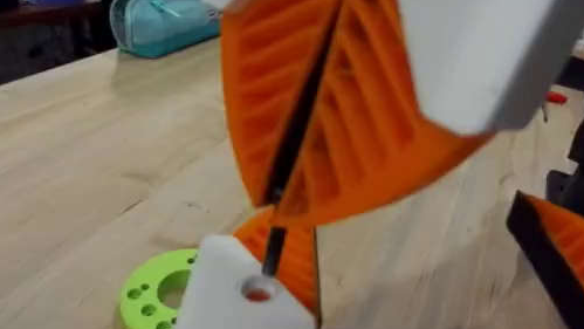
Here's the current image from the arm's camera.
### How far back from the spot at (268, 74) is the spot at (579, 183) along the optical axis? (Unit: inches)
10.4

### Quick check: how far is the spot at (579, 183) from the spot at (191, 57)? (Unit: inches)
23.3

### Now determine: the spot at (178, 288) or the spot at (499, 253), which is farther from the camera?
spot at (499, 253)

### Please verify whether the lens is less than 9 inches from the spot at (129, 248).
No.

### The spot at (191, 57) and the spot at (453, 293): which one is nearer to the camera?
spot at (453, 293)

